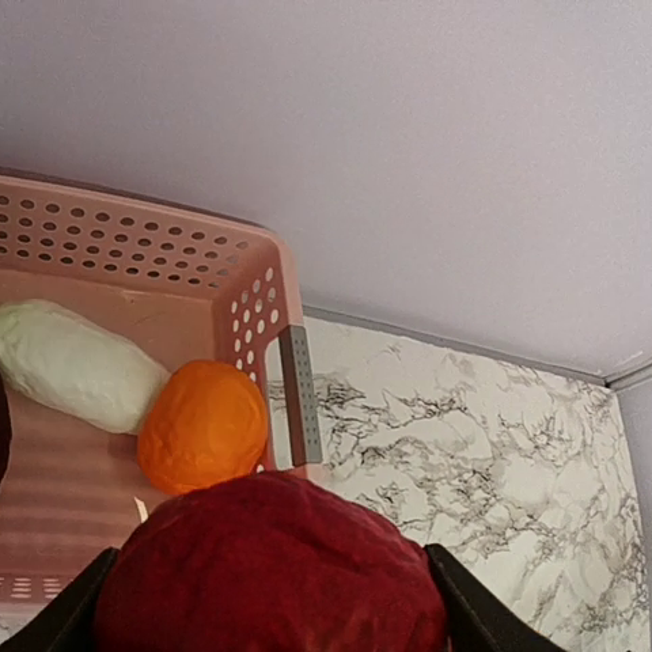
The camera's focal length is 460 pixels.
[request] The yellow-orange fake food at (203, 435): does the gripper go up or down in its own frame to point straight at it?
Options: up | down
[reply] down
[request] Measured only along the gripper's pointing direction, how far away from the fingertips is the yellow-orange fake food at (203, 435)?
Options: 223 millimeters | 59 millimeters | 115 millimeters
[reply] 115 millimeters
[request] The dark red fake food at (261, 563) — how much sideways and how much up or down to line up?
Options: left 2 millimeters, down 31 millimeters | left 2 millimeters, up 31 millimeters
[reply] left 2 millimeters, up 31 millimeters
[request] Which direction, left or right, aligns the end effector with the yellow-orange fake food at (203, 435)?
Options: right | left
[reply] left
